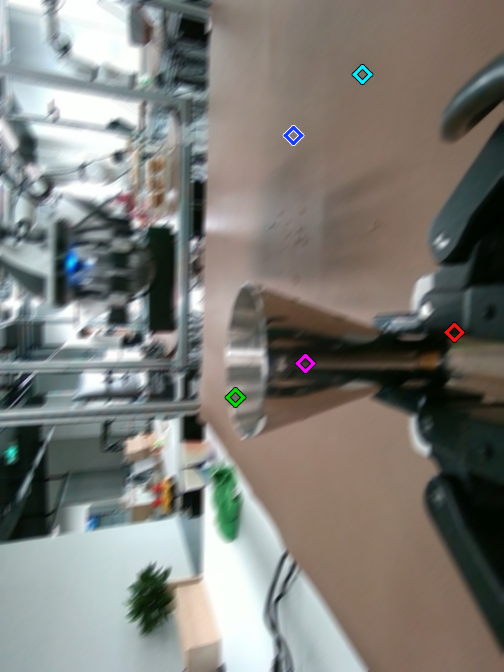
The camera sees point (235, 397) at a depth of 143mm.
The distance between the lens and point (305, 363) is 109mm.
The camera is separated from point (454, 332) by 104mm.
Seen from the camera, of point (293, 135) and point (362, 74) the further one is point (293, 135).
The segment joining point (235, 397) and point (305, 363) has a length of 42mm.
